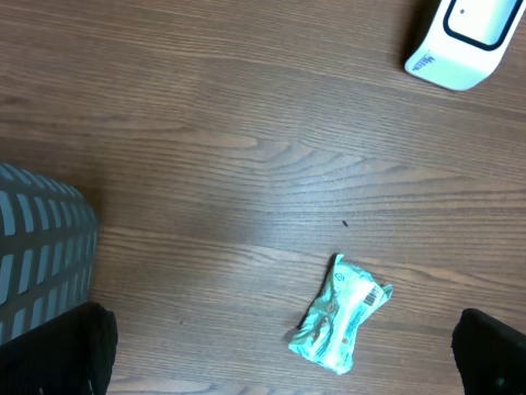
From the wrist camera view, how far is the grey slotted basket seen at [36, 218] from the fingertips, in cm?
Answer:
Approximately 19.9 centimetres.
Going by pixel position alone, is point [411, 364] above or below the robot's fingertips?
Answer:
In the photo, point [411, 364] is below the robot's fingertips.
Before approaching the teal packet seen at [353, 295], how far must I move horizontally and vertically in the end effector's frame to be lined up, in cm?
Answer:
The gripper should go 7.9 centimetres right and 19.9 centimetres down.
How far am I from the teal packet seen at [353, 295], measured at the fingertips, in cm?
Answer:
Close to 32.0 centimetres.
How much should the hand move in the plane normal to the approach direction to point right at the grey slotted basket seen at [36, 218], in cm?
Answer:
You'd move 15.3 centimetres left and 3.6 centimetres down.
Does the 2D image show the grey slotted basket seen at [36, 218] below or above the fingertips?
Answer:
In the 2D image, the grey slotted basket seen at [36, 218] is above the fingertips.
